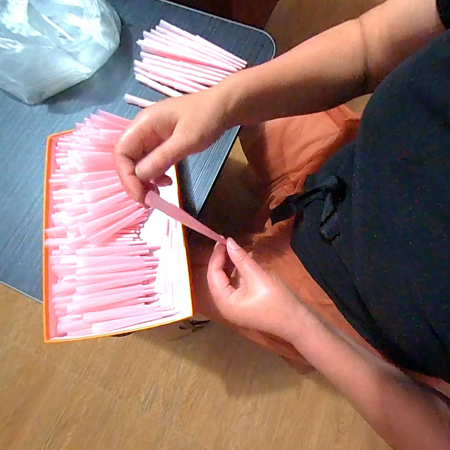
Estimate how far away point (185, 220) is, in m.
0.26
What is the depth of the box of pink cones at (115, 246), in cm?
36.0
